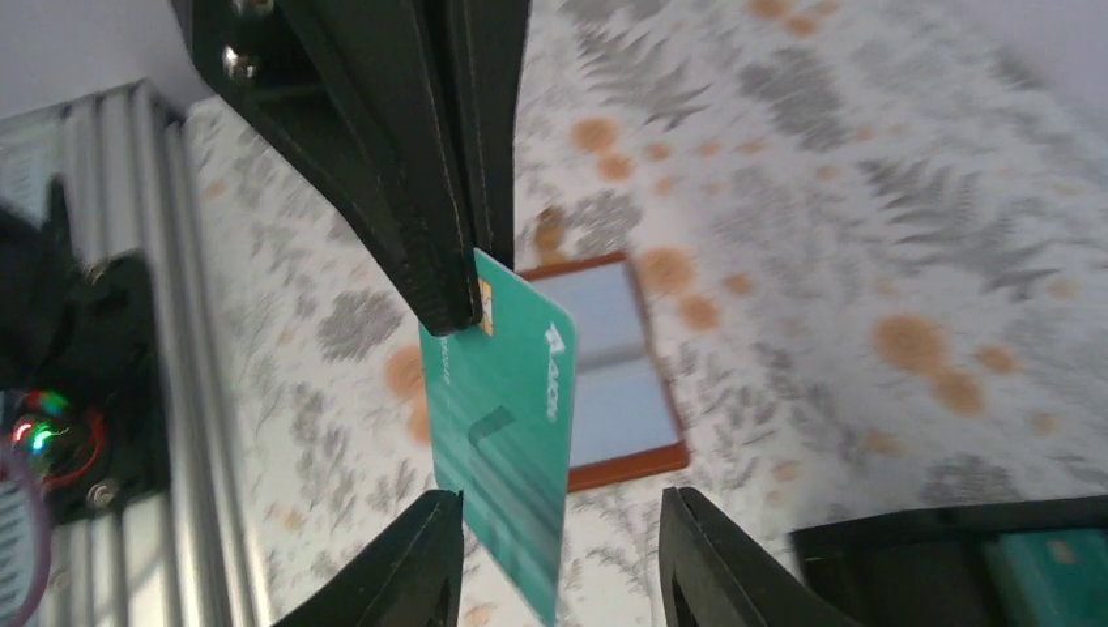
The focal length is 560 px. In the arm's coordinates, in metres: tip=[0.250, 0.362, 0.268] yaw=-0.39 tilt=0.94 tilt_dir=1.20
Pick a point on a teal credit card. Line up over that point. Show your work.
Teal credit card: at (498, 366)
Going straight down, the gripper lands at: (569, 526)
Gap right in the picture ~ -0.013 m
Gap up in the picture ~ 0.026 m
Picture right, in the arm's axes = (cos(yaw), sin(yaw)) = (cos(-0.39), sin(-0.39)) = (0.925, -0.380)
Picture up, in the arm's axes = (-sin(yaw), cos(yaw)) = (0.380, 0.925)
Move = gap right * picture right + gap up * picture up = -0.013 * (0.925, -0.380) + 0.026 * (0.380, 0.925) = (-0.002, 0.029) m
New position = tip + move = (0.250, 0.362) + (-0.002, 0.029) = (0.248, 0.391) m
Distance to move = sqrt((-0.002)**2 + 0.029**2) = 0.029 m
Lined up before the move (within 0.02 m)? 0.029 >= 0.02, so no
